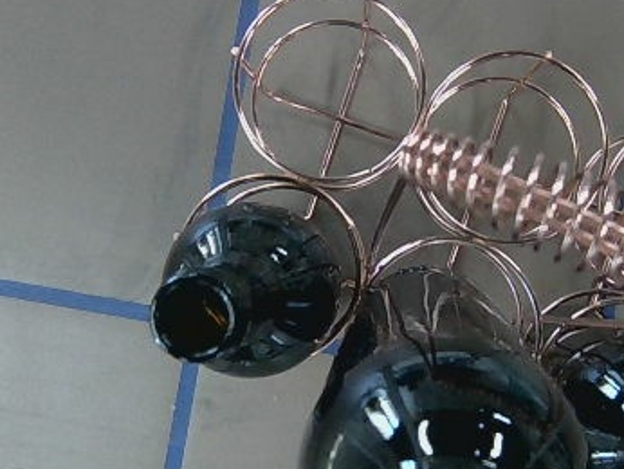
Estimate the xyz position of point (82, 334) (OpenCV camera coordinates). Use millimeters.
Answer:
(-135, 60, 507)

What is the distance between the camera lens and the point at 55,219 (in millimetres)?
509

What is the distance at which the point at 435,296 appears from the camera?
266 mm

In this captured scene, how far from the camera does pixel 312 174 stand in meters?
0.49

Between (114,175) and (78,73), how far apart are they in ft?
0.20

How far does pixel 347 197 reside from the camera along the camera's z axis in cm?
49.0

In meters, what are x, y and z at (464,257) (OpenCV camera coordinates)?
(0.089, 0.013, 0.482)

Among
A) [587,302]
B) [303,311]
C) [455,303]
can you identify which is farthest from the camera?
[587,302]

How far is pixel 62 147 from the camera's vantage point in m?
0.51

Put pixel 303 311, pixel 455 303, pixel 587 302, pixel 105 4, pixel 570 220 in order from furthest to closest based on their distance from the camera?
pixel 105 4 → pixel 587 302 → pixel 303 311 → pixel 455 303 → pixel 570 220

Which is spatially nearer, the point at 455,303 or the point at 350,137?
the point at 455,303

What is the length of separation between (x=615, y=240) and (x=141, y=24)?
39.1 centimetres

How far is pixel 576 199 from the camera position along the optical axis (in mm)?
169

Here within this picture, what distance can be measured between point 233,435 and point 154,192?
151 millimetres

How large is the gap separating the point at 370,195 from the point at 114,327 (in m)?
0.17

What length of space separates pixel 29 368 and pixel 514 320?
0.29 meters

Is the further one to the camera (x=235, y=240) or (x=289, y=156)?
(x=289, y=156)

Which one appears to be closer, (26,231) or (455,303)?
(455,303)

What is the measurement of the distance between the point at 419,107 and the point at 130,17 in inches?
6.85

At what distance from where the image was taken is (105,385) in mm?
506

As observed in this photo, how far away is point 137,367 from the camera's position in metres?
0.50

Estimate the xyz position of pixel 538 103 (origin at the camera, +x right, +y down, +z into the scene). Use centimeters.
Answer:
(13.2, -7.6, 48.1)

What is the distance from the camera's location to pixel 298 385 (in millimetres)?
495
